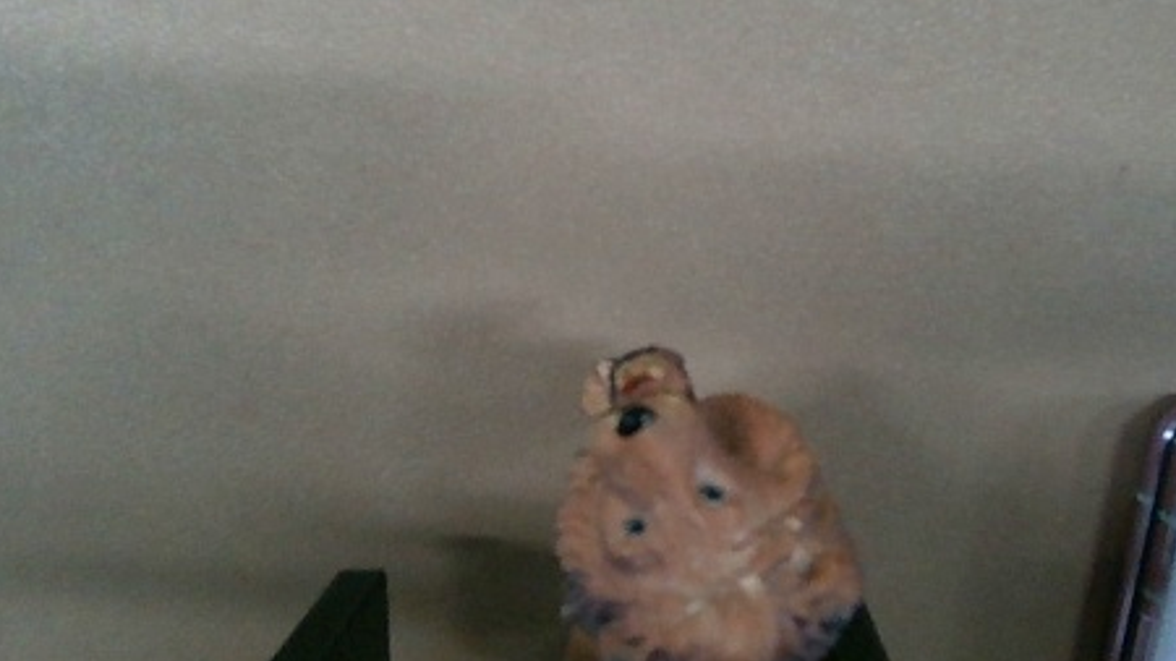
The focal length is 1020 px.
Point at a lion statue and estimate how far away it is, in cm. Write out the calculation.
Location: (709, 555)
Endpoints: (560, 621), (850, 621)
Span in pixels = 850 - 560 = 290 px
True span ≈ 3.1 cm
Distance from the camera = focal length · true span / span in pixels = 1020 · 3.1 / 290 = 10.9 cm
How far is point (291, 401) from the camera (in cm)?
16.0
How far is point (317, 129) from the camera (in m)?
0.153
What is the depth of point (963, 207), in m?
0.161
